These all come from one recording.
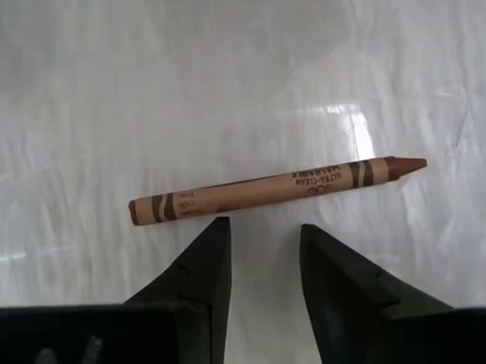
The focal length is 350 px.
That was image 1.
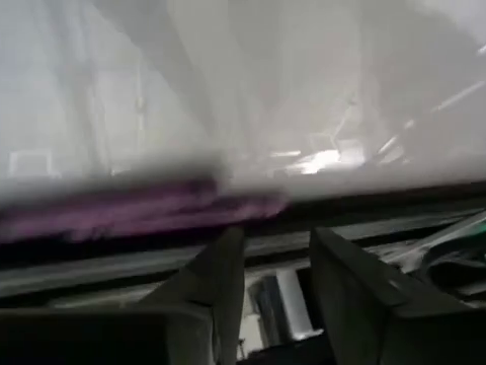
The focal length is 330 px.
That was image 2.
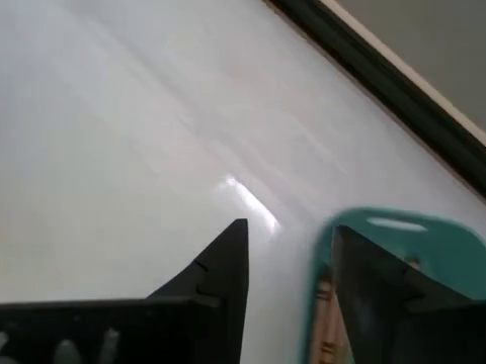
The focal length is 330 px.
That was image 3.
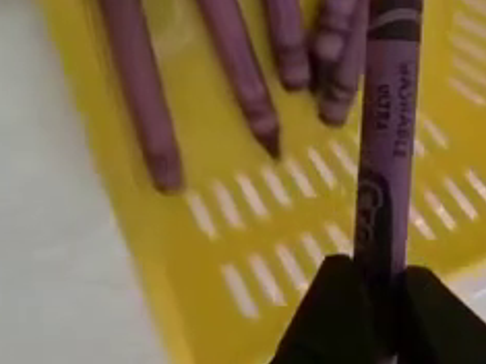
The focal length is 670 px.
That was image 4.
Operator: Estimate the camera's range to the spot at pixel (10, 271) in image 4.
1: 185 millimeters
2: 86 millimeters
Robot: 1
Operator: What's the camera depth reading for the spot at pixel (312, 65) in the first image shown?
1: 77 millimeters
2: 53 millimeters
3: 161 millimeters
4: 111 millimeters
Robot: 4
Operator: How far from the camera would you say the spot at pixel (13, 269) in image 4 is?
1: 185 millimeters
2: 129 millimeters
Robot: 1
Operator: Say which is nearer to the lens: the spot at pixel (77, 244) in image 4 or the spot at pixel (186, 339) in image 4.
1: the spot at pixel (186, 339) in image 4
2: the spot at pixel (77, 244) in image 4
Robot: 1
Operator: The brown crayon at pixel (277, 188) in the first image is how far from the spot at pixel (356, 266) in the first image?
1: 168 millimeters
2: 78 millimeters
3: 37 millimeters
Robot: 3
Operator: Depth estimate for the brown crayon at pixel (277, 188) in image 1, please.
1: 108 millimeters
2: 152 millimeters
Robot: 1
